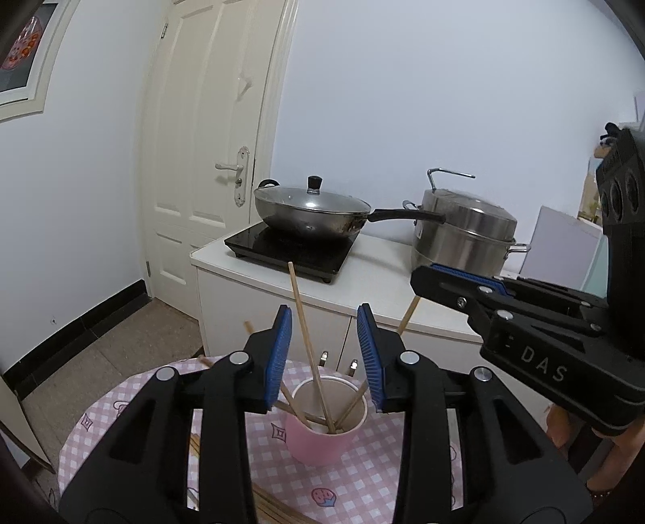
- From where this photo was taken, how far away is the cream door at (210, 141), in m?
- 0.967 m.
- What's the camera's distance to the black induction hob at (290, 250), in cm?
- 57.5 cm.
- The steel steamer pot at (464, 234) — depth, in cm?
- 50.2 cm.
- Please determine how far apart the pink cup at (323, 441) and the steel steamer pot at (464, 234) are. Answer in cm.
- 49.7 cm.
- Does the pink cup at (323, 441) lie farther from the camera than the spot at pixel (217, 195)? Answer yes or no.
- No.
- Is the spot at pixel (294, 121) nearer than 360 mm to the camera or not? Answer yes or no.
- No.
